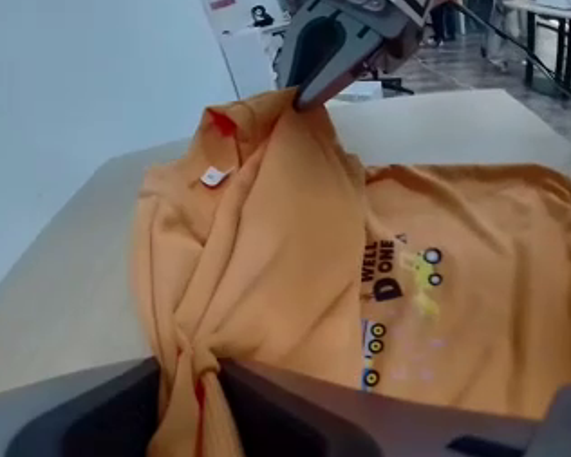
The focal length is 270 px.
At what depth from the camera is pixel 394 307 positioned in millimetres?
236

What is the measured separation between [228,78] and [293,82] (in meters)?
1.90

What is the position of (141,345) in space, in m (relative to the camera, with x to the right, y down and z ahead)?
(-0.139, 0.123, 0.238)

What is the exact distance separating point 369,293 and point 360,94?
1.98 metres

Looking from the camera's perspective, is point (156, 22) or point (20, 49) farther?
point (156, 22)

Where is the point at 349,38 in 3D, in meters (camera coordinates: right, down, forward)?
(0.070, -0.174, 0.238)

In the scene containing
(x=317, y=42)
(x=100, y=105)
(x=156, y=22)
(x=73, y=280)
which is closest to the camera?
(x=317, y=42)

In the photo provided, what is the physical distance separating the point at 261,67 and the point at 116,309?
2.07 meters

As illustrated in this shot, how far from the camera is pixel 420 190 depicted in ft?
1.09

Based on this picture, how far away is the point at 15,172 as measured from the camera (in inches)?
14.97

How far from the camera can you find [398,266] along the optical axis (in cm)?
26.5

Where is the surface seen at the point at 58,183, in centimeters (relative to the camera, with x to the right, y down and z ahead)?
(-53.1, -11.5, 49.6)

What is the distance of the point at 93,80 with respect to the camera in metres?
0.61

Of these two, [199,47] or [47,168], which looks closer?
[47,168]

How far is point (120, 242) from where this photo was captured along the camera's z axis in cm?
36.9

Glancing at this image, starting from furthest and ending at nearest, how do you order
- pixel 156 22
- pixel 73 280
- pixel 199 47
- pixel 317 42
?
pixel 199 47
pixel 156 22
pixel 73 280
pixel 317 42

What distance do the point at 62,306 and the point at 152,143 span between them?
782 mm

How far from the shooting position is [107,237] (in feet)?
1.25

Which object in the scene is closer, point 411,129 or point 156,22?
point 411,129

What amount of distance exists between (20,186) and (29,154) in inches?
3.28

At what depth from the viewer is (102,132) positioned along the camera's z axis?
25.65 inches

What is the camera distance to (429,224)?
0.975 ft

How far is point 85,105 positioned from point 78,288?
23.00 inches
